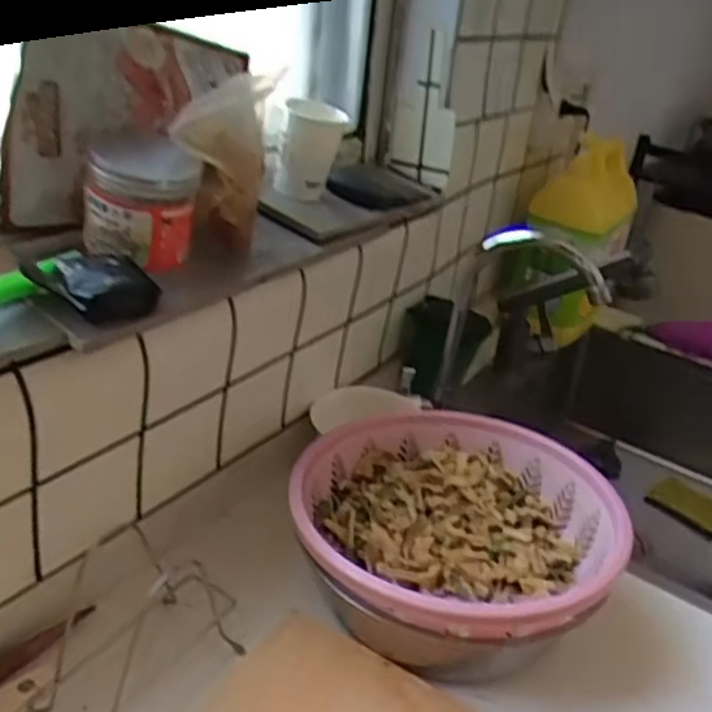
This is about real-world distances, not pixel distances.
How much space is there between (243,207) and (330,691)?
40.1cm

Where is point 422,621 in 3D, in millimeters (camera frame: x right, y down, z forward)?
(48, 191, 533)

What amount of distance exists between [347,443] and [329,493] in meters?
0.051

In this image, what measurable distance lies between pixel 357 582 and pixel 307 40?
592 millimetres

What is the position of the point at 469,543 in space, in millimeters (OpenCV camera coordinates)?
(105, 174, 686)

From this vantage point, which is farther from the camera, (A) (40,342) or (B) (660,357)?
(B) (660,357)

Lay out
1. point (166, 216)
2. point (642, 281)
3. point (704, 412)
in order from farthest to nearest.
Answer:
point (704, 412) → point (642, 281) → point (166, 216)

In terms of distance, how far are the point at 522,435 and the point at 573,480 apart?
6.7cm

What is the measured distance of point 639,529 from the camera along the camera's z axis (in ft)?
3.783

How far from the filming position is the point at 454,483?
0.733m

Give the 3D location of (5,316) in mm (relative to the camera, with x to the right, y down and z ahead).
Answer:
(-231, -26, 490)

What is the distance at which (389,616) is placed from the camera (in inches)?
21.60

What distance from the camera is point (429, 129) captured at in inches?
35.74

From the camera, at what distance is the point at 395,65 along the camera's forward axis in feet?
2.850

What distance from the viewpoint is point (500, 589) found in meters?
0.628

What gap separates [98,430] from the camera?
1.931 feet

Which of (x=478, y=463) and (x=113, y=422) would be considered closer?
(x=113, y=422)

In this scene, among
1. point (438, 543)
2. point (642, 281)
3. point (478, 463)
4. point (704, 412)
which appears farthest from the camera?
point (704, 412)

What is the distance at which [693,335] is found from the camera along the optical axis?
1.221 meters

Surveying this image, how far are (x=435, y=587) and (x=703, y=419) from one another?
745 millimetres

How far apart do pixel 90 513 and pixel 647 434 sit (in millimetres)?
936

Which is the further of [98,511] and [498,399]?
[498,399]

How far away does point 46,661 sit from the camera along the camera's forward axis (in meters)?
0.564
